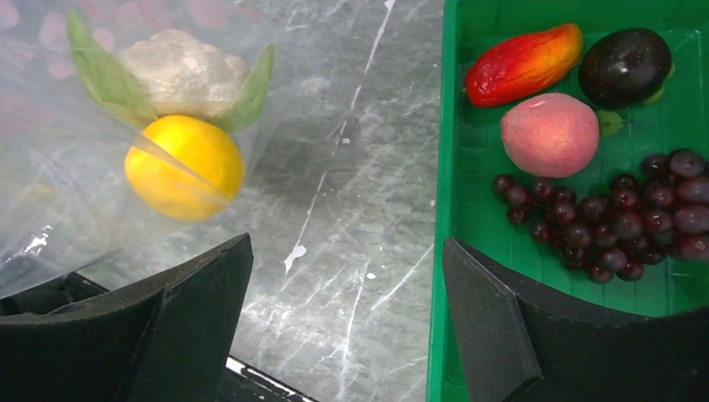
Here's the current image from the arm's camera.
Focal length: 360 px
The distance between the camera and the surface at <278, 19> comes out to 42 centimeters.
From the viewpoint, the surface at <334, 319> is farther than the surface at <531, 70> by approximately 5 centimeters.
The segment joining the surface at <78, 289> and the surface at <334, 319> has a length of 31 centimeters.
The distance of the surface at <601, 286> from the surface at <485, 265> is about 29 centimeters.
From where the picture was taken, the surface at <601, 286> is about 32 centimeters away.
